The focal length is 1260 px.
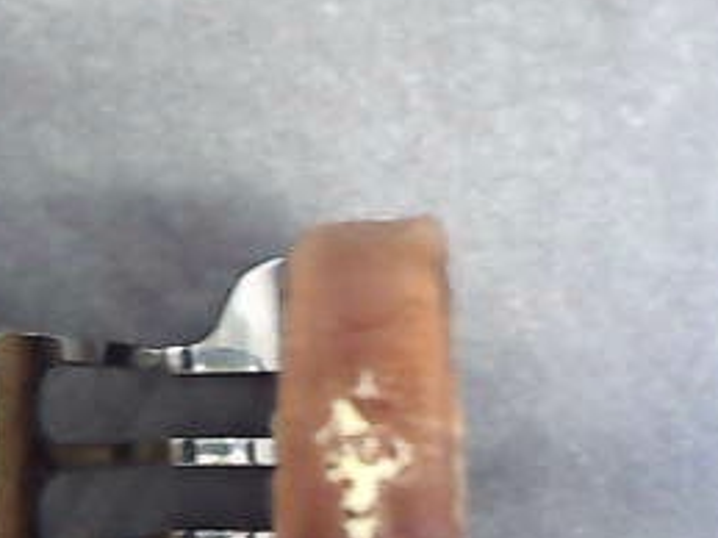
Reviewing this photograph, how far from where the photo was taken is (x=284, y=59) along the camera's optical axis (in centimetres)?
26.6

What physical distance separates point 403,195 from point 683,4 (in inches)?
2.63

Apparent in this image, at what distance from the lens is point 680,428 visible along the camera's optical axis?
246 mm

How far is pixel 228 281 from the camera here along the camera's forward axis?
0.262 meters

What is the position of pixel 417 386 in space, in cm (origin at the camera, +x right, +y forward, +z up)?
(0.6, 12.1, -1.1)

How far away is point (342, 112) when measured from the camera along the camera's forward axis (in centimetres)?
26.3

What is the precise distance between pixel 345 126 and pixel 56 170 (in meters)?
0.062

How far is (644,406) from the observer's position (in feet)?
0.811

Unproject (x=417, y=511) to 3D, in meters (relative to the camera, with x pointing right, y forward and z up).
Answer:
(0.005, 0.114, -0.022)

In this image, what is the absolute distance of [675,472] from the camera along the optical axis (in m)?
0.245

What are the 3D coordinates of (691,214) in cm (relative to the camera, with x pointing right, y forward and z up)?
(6.6, 25.0, 1.1)

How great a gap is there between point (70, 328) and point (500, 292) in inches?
3.57

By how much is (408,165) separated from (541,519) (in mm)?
77

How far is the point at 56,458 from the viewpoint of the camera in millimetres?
263

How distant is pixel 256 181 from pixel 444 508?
0.156 meters

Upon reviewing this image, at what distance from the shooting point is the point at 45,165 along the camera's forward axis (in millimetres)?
271

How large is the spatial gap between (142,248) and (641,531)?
0.118 metres

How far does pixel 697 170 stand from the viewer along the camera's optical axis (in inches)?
9.87
